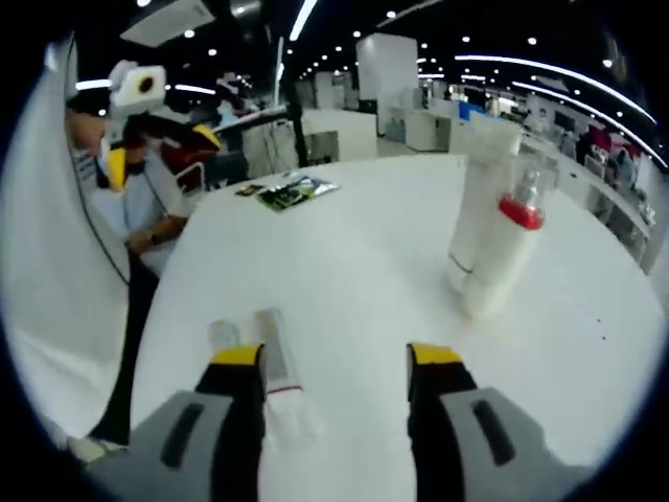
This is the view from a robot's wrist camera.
- Estimate how far from the lens the tube at (481, 199) is. Answer in mm. Digits only.
= 157
- Find the depth of the packet at (298, 190). Answer in mm. Digits only.
= 452
- What's the camera's distance to point (445, 390) (mm)? Digits only.
= 58
- How far back from the lens is point (405, 144) (mm)? Digits only.
= 3528
- the depth at point (440, 295) (mm)? Digits only.
= 217
